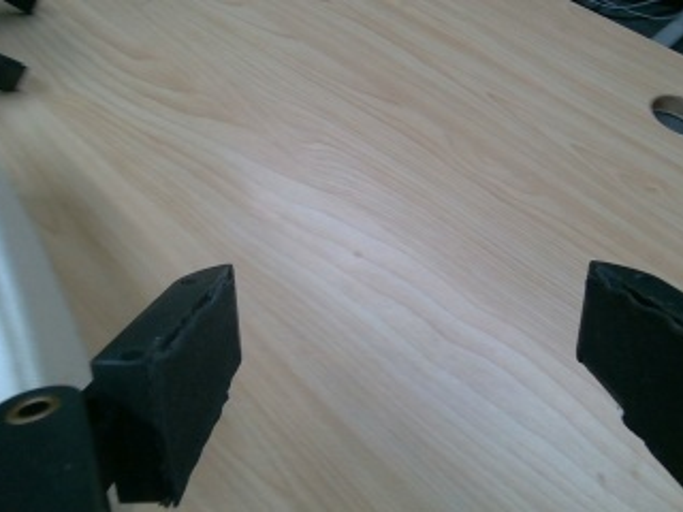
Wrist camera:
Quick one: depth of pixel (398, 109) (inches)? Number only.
13.4
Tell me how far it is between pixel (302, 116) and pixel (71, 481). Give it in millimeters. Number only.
308
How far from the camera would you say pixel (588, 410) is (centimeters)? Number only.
22.5
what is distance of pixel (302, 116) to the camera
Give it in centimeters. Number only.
33.2
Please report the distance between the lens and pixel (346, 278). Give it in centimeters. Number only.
26.1
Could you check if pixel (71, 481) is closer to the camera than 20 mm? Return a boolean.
False
